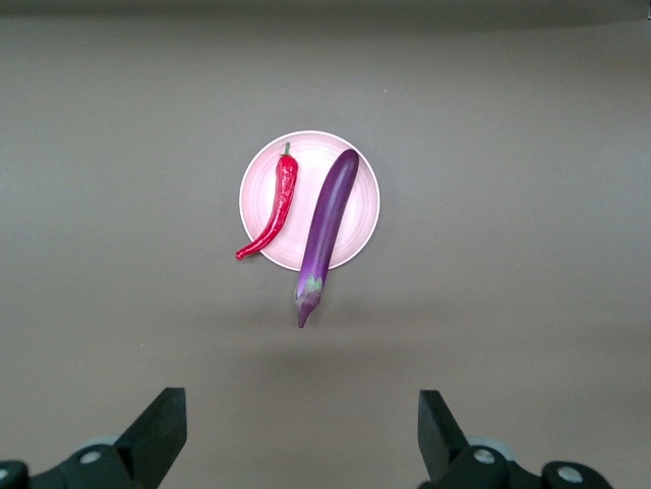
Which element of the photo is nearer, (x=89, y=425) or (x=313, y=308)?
(x=313, y=308)

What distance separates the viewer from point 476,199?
0.579m

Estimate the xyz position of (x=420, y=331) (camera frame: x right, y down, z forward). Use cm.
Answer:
(13.7, 12.3, 58.8)

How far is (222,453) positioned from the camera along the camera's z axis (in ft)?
1.953

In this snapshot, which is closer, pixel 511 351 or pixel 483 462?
pixel 483 462

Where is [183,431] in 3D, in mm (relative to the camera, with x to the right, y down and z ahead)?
(-56, 70, 150)

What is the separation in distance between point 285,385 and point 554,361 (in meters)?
0.407

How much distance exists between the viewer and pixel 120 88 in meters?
0.569

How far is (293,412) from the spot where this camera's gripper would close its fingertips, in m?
0.468

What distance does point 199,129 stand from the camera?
0.573 metres

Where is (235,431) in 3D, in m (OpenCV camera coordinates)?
(-0.141, 0.276, 0.594)

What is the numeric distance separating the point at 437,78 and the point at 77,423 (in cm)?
74.3

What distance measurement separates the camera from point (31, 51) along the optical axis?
567 mm

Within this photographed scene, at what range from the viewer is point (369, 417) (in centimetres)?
59.3

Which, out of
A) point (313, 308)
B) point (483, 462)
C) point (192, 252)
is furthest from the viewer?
point (192, 252)

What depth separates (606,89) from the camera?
572 millimetres

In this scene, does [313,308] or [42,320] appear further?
[42,320]

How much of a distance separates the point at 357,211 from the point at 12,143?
1.686ft

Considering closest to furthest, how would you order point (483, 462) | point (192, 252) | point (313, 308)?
point (483, 462)
point (313, 308)
point (192, 252)

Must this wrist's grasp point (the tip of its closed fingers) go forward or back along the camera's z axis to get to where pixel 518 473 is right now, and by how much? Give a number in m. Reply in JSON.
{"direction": "back", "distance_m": 0.062}

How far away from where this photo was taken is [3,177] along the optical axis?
1.885 ft

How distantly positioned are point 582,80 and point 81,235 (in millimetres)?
770

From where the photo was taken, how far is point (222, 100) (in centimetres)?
57.1

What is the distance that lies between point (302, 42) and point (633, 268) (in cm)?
59.0

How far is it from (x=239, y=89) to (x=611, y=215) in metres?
0.579

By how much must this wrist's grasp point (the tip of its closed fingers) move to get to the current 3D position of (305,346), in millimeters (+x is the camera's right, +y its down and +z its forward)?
(-24, 84, 424)

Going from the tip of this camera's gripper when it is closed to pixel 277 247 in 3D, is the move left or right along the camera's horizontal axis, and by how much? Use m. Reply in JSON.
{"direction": "left", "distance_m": 0.064}
